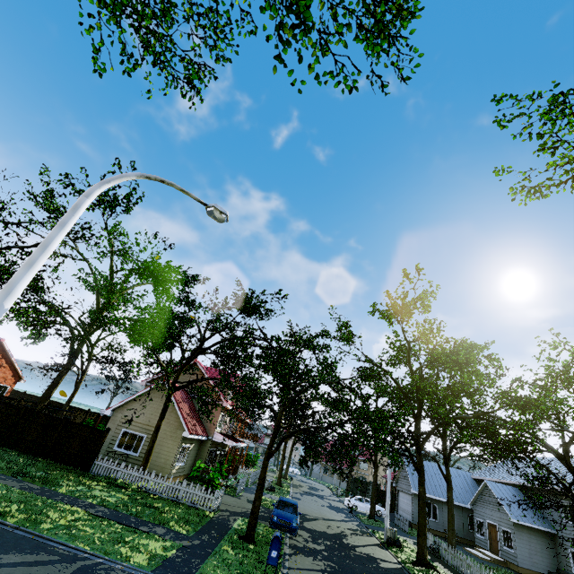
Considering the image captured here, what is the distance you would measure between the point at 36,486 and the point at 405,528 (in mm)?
30046

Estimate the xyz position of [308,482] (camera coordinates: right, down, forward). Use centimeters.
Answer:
(389, 3604, 5303)

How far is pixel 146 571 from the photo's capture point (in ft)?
29.1

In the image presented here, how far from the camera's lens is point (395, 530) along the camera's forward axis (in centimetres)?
2103

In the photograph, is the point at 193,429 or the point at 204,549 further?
the point at 193,429

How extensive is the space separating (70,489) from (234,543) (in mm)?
8377

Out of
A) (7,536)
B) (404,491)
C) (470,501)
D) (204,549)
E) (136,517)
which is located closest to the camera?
(7,536)

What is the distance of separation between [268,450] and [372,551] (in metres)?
10.9

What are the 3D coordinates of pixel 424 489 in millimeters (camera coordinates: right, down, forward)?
(9279, 13631, 19344)

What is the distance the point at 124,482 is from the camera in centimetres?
1677

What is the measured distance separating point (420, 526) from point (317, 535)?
6.59 m

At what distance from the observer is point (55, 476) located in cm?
1503

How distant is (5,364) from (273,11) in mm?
41615

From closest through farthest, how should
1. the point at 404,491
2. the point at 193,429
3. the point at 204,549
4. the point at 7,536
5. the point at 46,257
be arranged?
the point at 46,257 < the point at 7,536 < the point at 204,549 < the point at 193,429 < the point at 404,491

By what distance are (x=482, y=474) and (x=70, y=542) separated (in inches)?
1559

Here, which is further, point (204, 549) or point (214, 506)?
point (214, 506)

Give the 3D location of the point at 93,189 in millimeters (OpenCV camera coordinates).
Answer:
(-3520, -1772, 5227)

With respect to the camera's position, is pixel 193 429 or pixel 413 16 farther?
pixel 193 429

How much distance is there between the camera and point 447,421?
18.9 m

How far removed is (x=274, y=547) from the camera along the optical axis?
10.9 metres

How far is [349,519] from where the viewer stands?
88.1 feet

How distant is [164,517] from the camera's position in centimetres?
1360

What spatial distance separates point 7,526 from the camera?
31.0 ft
